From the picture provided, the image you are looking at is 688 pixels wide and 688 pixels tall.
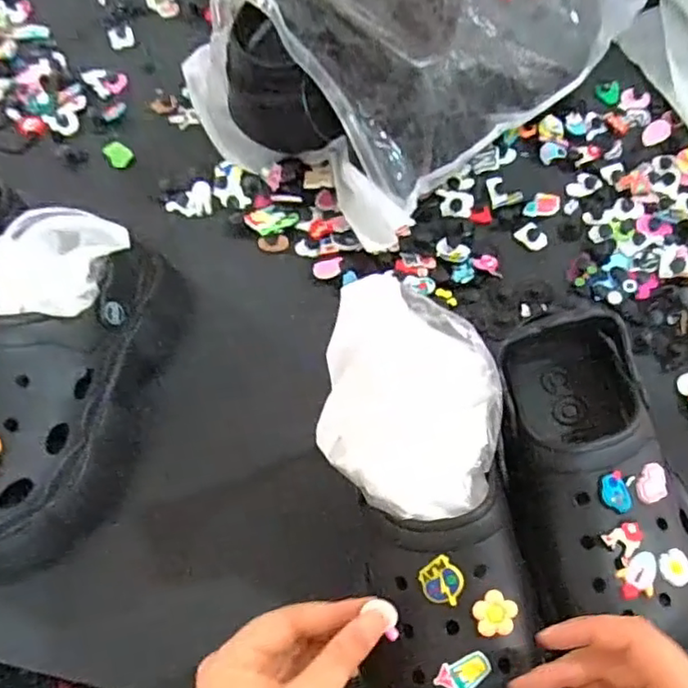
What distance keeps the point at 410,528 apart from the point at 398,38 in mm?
359

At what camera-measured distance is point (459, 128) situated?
1.752 ft

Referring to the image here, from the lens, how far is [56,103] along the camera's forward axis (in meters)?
0.73

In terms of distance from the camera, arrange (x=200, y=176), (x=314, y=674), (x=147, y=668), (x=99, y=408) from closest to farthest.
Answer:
(x=314, y=674) < (x=147, y=668) < (x=99, y=408) < (x=200, y=176)

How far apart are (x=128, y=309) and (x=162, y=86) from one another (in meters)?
0.32

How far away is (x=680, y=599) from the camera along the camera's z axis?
0.924 ft

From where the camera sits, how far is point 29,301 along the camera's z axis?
44.8cm

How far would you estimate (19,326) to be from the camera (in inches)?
17.56

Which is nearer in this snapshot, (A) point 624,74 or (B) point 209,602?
(B) point 209,602

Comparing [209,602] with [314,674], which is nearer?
[314,674]

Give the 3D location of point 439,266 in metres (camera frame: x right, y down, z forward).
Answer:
(0.085, -0.058, 0.533)

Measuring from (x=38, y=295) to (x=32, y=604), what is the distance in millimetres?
196

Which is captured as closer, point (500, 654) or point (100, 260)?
point (500, 654)

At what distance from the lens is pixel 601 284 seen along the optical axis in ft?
1.60

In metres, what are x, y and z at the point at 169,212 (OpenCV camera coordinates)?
(-0.141, -0.102, 0.627)

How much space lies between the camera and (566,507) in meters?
0.32

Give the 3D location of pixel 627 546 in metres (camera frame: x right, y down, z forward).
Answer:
(0.154, 0.109, 0.296)

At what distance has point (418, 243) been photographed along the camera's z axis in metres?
0.55

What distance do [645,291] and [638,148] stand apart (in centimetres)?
16.3

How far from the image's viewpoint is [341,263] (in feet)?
1.80

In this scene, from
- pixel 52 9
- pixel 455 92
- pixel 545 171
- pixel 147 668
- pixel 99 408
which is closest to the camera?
pixel 147 668

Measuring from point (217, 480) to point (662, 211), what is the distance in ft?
1.41

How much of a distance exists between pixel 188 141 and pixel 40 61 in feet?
0.65
